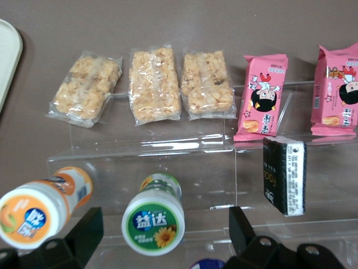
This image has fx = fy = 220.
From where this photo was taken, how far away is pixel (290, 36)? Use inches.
13.4 in
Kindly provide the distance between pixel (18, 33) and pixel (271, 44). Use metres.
0.394 m
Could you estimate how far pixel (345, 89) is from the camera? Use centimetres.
27.9 cm
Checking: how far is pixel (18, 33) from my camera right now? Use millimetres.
328 mm
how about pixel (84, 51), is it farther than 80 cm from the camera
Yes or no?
No
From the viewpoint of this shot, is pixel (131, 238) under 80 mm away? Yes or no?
No
